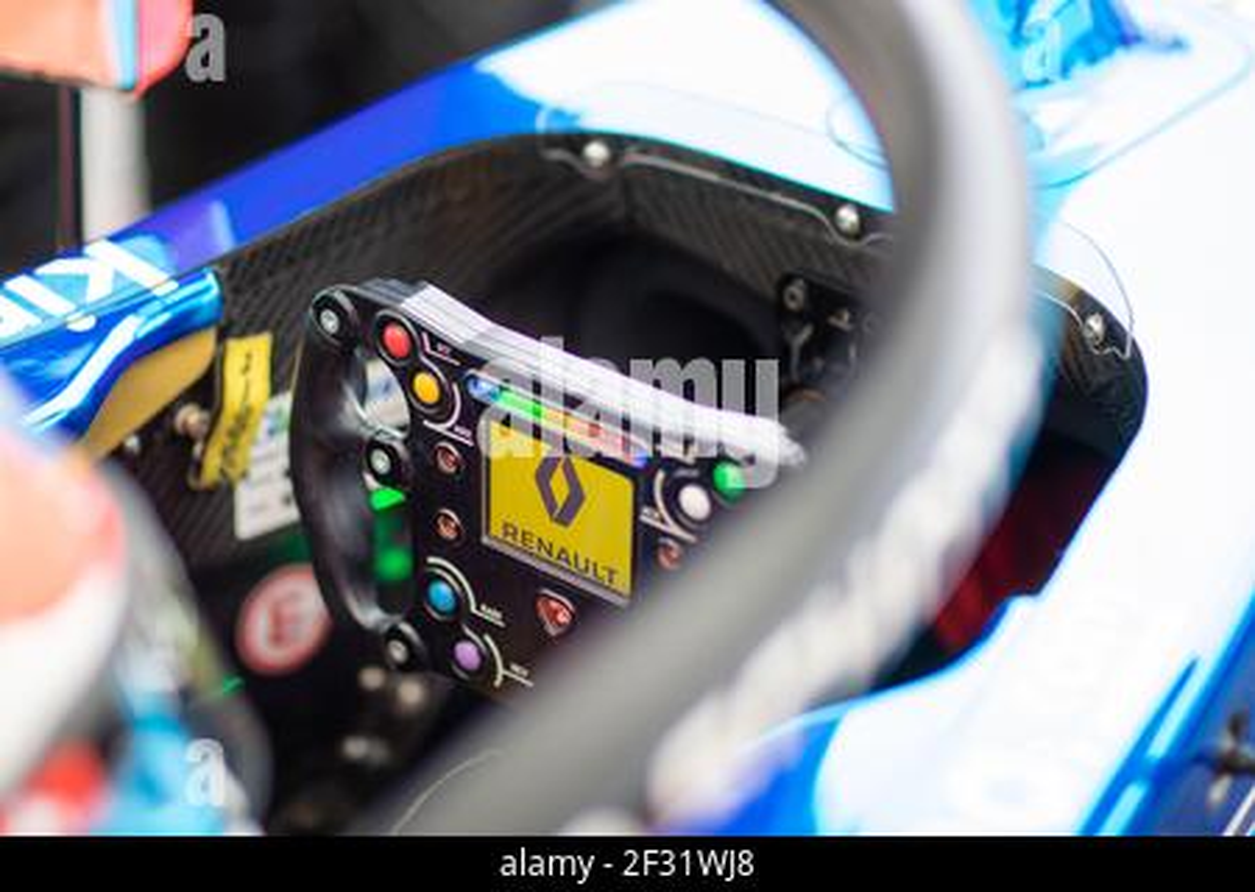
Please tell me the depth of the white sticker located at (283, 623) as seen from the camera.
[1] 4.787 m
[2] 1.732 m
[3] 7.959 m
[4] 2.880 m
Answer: 2
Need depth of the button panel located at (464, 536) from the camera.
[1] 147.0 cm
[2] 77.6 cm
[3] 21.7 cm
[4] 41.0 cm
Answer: 1
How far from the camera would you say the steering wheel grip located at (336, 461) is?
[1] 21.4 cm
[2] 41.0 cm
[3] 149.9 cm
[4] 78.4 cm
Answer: 3
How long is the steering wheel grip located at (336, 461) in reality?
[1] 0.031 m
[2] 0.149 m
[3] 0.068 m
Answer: 2
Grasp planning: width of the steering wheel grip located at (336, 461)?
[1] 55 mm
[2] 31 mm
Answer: 2
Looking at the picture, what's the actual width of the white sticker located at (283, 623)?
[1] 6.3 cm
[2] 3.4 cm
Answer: 1
